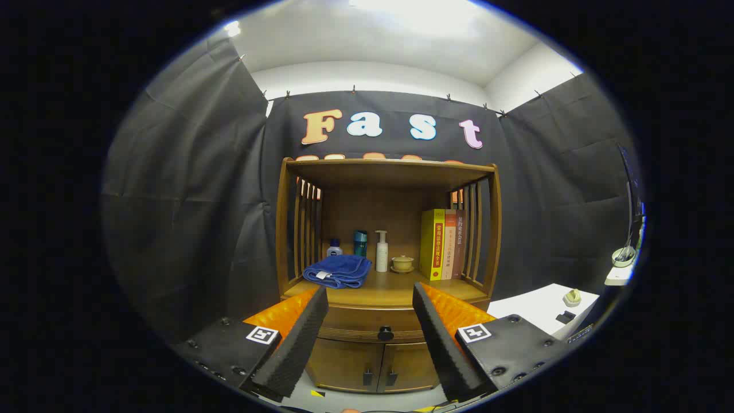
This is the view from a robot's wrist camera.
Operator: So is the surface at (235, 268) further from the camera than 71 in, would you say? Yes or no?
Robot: no
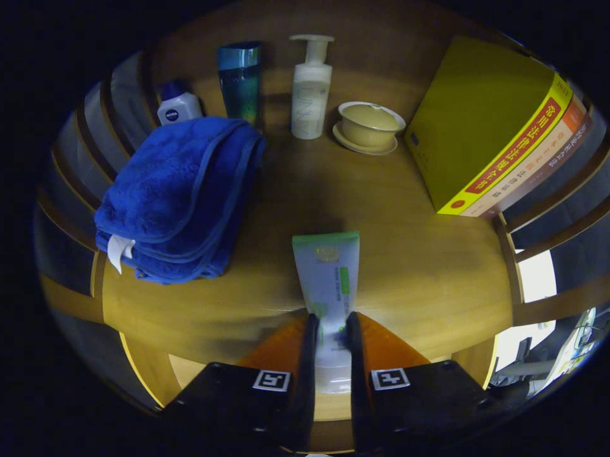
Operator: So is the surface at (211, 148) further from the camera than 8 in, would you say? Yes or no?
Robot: no
